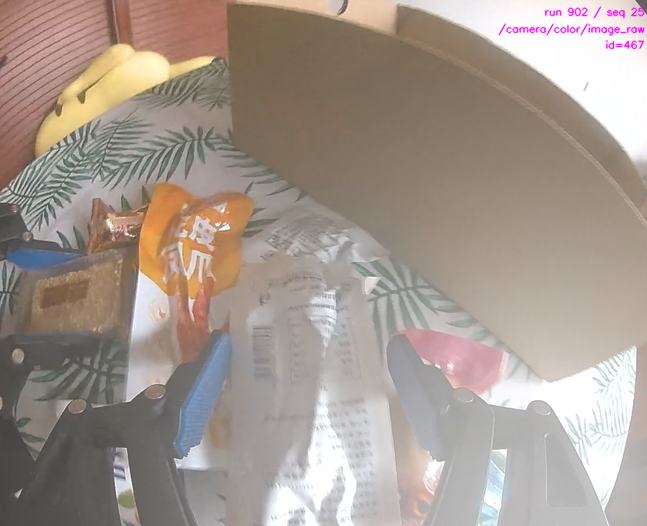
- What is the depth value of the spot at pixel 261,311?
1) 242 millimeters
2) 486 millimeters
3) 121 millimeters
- 3
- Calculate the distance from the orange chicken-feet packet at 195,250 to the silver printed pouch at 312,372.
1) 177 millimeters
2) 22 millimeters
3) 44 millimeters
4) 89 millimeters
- 4
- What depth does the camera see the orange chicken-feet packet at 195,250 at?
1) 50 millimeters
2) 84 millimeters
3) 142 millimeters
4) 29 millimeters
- 3
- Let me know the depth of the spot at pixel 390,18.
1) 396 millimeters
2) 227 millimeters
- 2
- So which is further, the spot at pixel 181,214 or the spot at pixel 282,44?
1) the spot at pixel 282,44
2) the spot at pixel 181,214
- 2
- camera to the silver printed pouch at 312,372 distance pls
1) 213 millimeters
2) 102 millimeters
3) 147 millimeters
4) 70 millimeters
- 2
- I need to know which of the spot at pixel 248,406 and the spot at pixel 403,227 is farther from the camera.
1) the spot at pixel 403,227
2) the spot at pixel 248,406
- 1
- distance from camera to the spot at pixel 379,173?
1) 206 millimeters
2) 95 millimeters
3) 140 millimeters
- 3
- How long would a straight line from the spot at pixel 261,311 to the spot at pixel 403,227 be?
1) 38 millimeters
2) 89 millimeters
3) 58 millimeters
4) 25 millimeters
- 2
